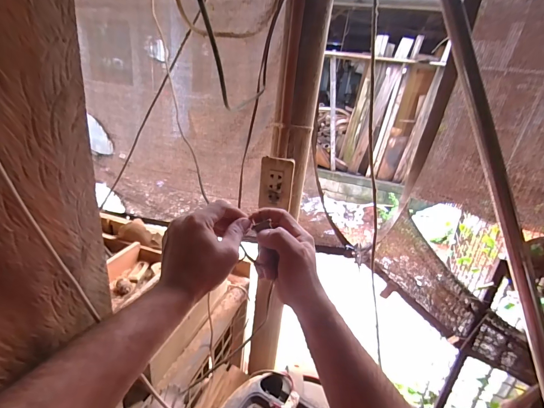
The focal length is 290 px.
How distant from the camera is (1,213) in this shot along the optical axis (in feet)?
0.63

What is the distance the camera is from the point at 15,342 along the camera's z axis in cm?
22.0

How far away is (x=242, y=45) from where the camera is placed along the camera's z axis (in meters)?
1.12

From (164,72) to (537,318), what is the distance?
1362 millimetres

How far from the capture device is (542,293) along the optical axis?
80.0 cm

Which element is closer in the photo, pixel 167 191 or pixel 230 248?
pixel 230 248

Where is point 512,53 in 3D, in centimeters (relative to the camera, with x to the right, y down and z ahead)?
(54.8, -34.5, 67.7)

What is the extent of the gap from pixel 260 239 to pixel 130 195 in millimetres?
1380

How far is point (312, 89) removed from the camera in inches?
23.30

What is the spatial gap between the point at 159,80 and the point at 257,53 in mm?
465

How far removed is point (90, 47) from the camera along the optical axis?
51.09 inches

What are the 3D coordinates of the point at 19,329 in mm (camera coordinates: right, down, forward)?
(-191, 95, 221)

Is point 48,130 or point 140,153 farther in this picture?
point 140,153

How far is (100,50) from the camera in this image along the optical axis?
51.59 inches

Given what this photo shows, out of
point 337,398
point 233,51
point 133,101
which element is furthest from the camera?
point 133,101

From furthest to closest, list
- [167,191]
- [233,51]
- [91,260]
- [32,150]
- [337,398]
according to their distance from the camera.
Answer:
[167,191]
[233,51]
[337,398]
[91,260]
[32,150]

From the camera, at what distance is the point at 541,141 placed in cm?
69.3

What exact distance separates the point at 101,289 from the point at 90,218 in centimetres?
7.8

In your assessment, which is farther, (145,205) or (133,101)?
(145,205)

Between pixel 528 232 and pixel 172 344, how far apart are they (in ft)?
2.92

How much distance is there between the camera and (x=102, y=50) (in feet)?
4.28

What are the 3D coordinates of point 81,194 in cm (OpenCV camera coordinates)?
(-16.2, -0.8, 24.9)

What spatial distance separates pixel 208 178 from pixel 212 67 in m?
0.47
